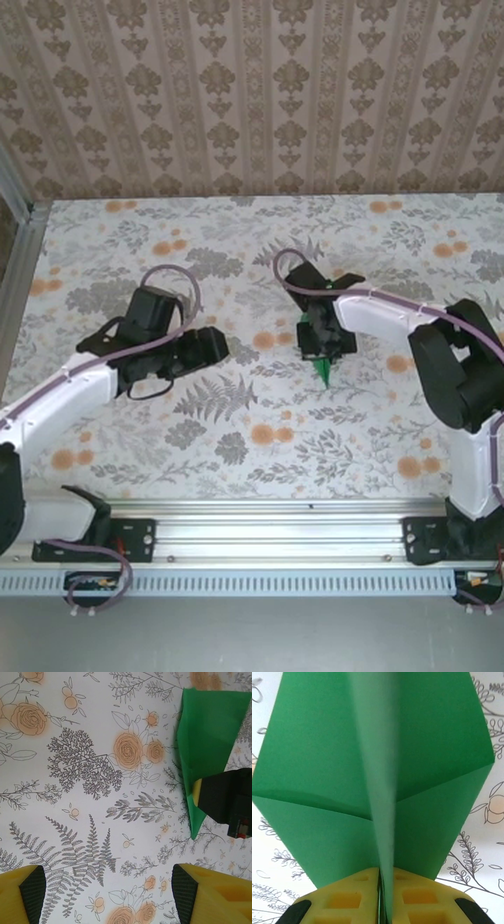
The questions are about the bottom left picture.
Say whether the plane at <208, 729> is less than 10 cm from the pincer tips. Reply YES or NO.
NO
